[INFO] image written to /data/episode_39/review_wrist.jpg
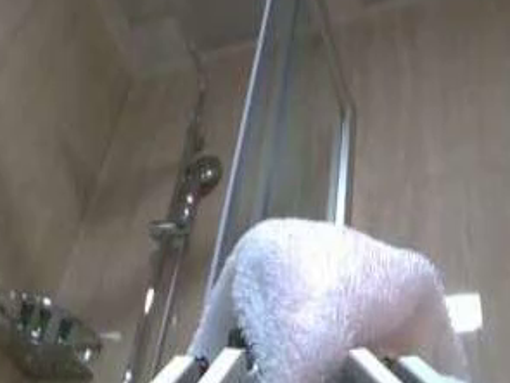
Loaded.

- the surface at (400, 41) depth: 1.74 metres
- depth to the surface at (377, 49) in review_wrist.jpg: 1.76 metres
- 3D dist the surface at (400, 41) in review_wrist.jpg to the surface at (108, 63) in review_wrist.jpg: 1.03 metres
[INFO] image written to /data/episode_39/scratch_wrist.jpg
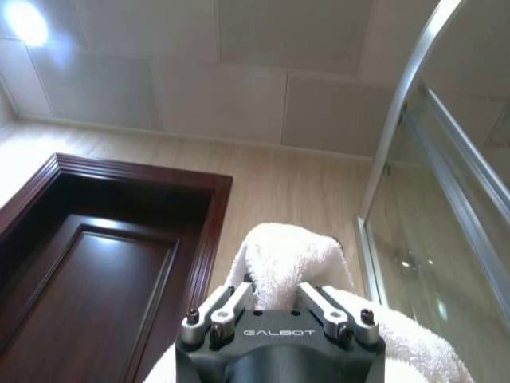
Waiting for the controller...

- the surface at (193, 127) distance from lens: 1.32 metres
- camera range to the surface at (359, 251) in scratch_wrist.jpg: 0.92 metres
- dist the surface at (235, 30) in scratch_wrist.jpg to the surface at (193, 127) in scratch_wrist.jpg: 0.43 metres
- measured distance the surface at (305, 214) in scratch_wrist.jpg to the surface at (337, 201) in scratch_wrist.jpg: 0.16 metres
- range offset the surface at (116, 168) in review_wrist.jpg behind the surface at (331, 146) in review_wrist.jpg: 0.36 metres
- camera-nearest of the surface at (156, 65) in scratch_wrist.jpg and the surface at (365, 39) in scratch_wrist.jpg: the surface at (365, 39) in scratch_wrist.jpg
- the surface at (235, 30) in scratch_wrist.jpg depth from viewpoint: 1.08 metres
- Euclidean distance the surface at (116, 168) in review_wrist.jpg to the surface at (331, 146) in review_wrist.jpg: 0.77 metres
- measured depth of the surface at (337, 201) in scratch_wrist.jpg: 1.11 metres
